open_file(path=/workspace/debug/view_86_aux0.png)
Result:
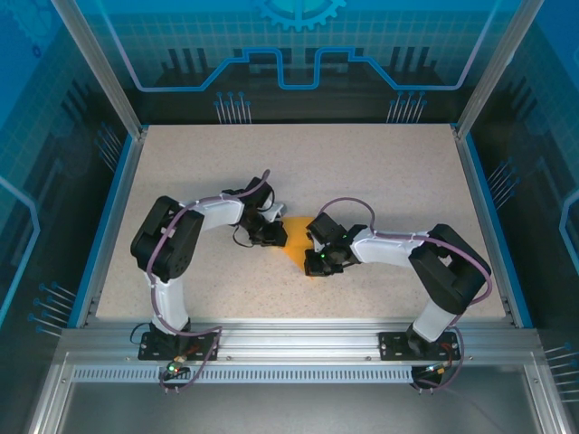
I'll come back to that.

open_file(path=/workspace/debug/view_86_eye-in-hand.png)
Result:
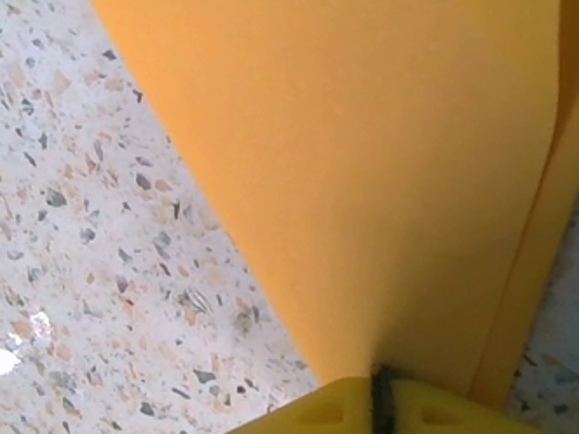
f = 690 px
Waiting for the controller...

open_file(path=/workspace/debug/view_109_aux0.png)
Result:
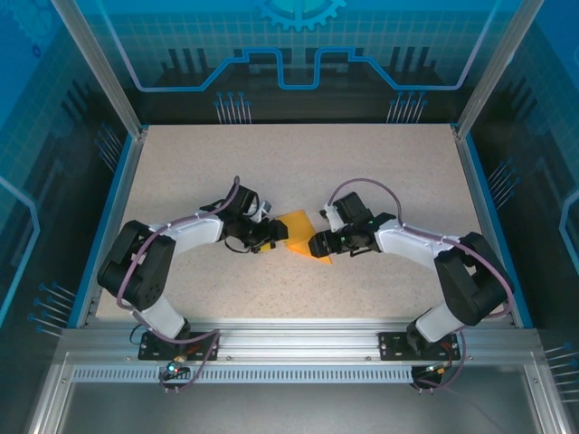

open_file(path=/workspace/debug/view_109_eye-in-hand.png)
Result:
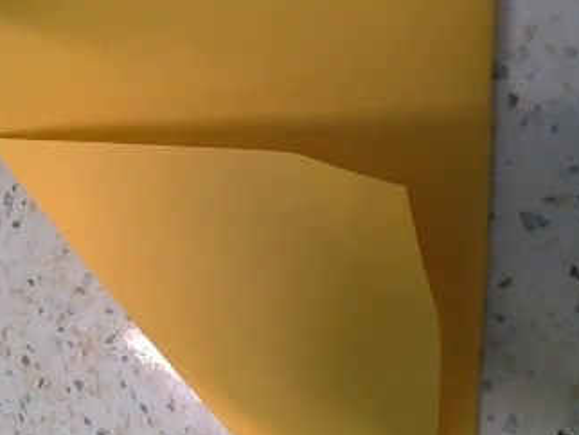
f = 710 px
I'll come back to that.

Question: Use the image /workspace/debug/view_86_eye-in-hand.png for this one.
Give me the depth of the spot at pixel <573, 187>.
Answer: 0.07m

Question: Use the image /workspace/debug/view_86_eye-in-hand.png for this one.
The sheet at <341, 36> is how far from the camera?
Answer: 0.08m

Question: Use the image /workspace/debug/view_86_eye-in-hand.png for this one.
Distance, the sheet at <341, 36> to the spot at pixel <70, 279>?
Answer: 0.07m

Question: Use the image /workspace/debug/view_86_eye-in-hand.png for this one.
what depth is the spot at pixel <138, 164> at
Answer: 0.10m

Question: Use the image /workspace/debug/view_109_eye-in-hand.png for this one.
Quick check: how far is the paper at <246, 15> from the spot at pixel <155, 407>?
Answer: 0.09m

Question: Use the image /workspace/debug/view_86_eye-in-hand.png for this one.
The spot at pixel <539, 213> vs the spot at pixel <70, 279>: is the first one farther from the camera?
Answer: nope

